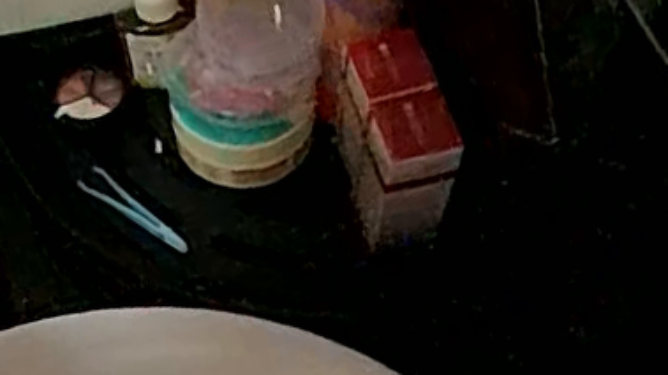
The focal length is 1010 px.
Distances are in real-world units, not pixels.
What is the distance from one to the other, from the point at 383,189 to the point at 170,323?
0.122 metres

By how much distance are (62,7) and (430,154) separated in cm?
23.2

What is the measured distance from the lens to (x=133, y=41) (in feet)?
1.845

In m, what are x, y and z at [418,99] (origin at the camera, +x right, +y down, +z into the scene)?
(0.040, -0.042, 0.485)

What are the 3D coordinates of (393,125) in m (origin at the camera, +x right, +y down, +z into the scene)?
(0.028, -0.029, 0.483)

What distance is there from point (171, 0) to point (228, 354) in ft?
0.659

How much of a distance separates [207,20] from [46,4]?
0.305ft

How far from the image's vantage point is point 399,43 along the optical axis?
0.498m

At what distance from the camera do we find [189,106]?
1.713 ft

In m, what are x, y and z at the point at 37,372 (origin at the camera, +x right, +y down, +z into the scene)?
(-0.134, 0.084, 0.448)

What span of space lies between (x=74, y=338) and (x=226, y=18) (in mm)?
193

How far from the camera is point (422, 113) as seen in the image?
479 millimetres

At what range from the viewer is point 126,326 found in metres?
0.453

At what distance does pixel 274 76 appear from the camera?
0.512 meters

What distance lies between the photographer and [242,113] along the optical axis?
52.1 centimetres

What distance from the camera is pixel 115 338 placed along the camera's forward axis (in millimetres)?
452

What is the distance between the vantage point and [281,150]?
540mm
